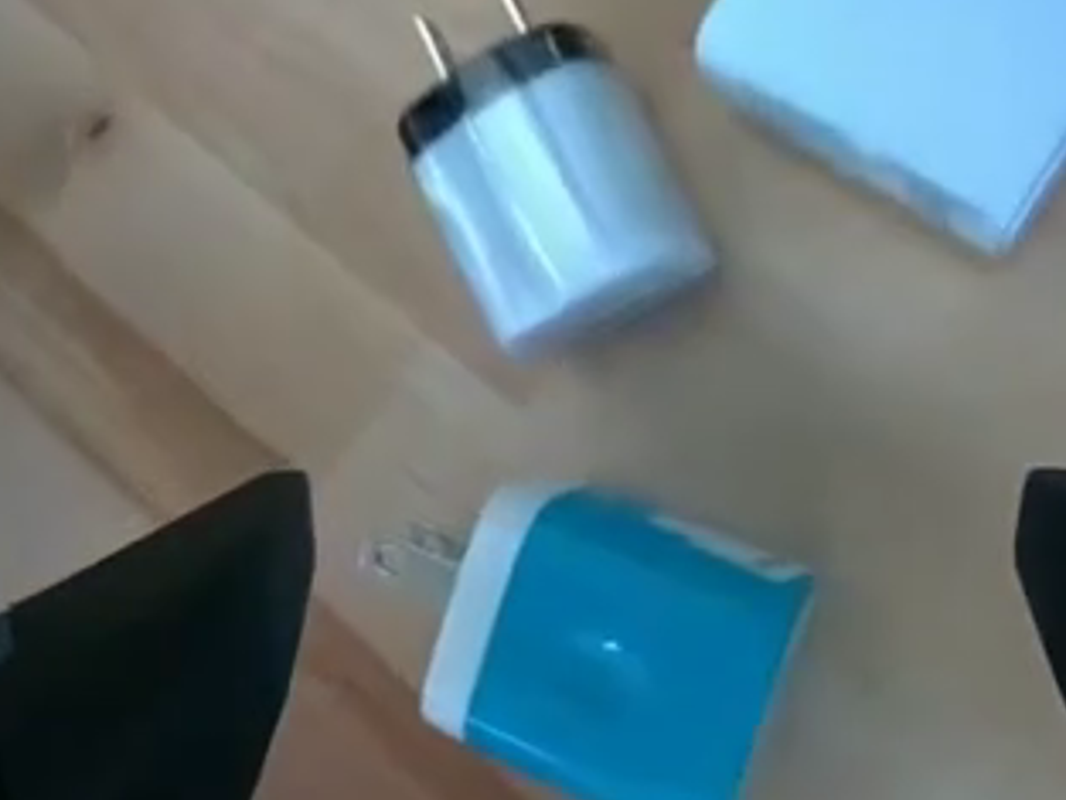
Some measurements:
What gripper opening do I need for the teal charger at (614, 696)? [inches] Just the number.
1.5
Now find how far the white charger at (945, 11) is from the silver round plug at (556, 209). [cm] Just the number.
4.9
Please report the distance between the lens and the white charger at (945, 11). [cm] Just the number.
12.1
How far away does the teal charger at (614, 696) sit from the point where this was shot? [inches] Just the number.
4.7
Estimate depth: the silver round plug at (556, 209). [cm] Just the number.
13.1
